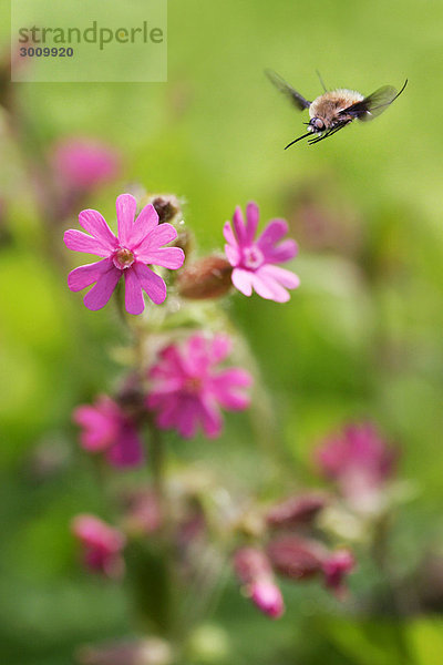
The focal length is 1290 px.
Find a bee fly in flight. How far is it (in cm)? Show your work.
Pixel: (336, 106)
Edges: (297, 108), (400, 94)
Span in the image = √((400 − 297)² + (108 − 94)²) = 104 px
Actual span ≈ 1.8 cm
Depth = focal length × actual span ÷ span in the image = 1290 × 1.8 ÷ 104 = 22.3 cm
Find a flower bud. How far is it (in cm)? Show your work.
Pixel: (258, 581)
Edges: (241, 549), (277, 617)
Span in the image = √((277 − 241)² + (617 − 549)²) = 77 px
Actual span ≈ 1.5 cm
Depth = focal length × actual span ÷ span in the image = 1290 × 1.5 ÷ 77 = 25.1 cm
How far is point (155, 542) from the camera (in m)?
0.273
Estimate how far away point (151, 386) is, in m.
0.248
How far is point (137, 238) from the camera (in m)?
0.216
